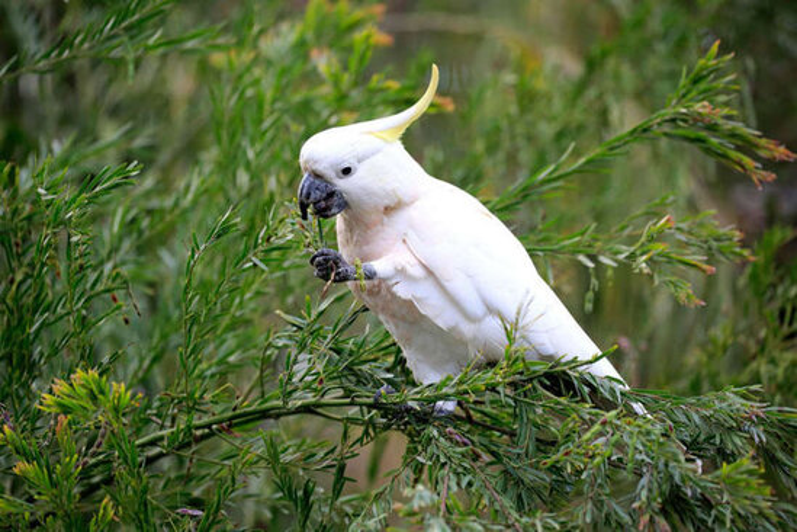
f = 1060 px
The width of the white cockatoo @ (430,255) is 14 cm.
